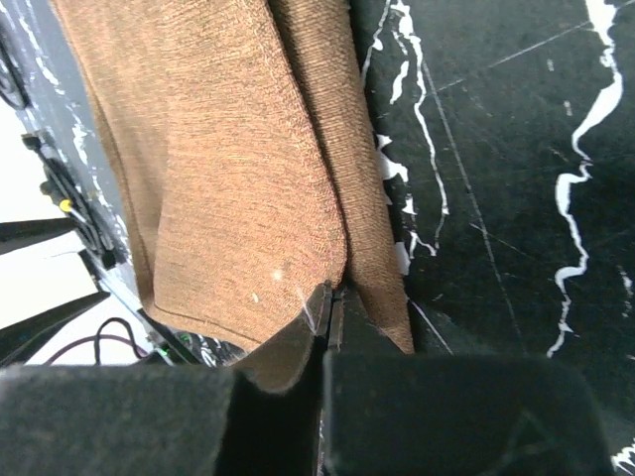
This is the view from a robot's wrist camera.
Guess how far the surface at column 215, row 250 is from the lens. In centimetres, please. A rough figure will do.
22

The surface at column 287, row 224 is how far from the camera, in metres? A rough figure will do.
0.17

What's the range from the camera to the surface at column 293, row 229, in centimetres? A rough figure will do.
16

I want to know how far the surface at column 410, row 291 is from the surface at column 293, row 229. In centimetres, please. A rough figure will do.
5

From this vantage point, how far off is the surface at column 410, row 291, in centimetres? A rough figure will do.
15

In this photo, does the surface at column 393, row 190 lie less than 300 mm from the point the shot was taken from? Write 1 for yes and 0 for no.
1

